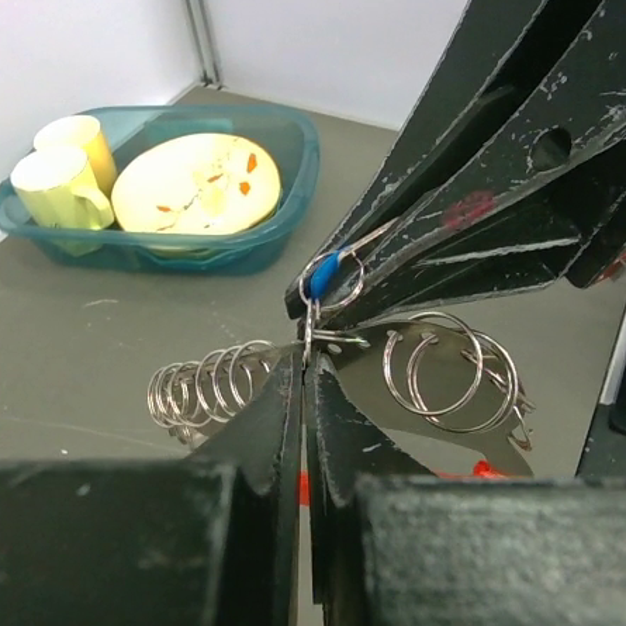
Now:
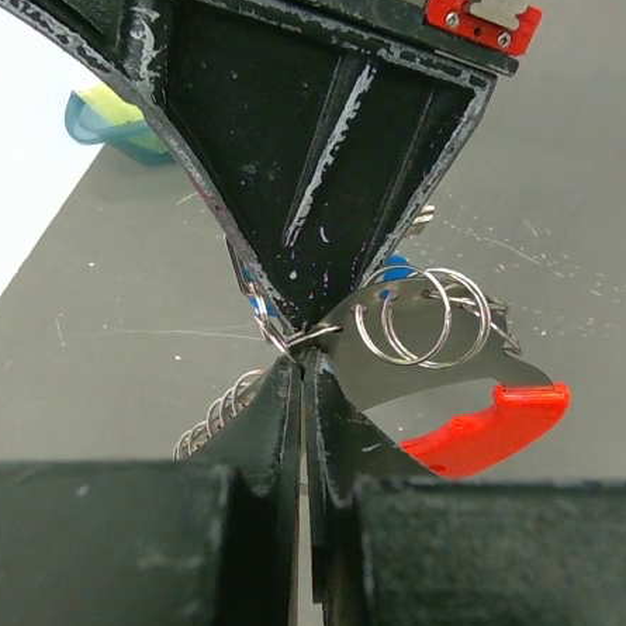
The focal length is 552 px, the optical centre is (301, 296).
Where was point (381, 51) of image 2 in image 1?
moved
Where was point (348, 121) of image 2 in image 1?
moved
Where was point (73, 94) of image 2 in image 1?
[6, 183]
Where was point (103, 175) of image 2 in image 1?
[6, 262]
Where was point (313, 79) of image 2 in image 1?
moved
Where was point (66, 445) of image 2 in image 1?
out of view
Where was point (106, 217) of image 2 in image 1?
[3, 302]
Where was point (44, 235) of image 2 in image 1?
out of view
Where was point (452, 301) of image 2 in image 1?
moved
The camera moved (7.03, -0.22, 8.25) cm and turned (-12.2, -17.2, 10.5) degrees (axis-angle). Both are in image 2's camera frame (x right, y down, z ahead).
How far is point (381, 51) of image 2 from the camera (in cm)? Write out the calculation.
Same point in image 1: it moved, so can't triangulate
Estimated depth ~ 9.4 cm
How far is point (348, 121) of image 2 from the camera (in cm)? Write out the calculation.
Same point in image 1: it moved, so can't triangulate
Estimated depth ~ 10.6 cm
